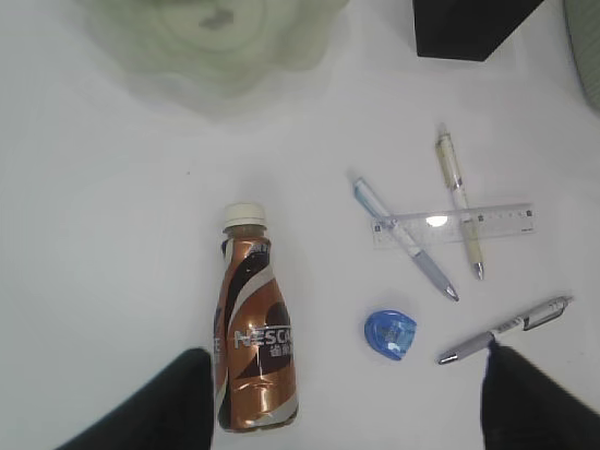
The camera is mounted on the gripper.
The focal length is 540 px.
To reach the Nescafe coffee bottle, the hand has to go left.
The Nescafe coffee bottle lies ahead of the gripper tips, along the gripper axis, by 22.9cm.
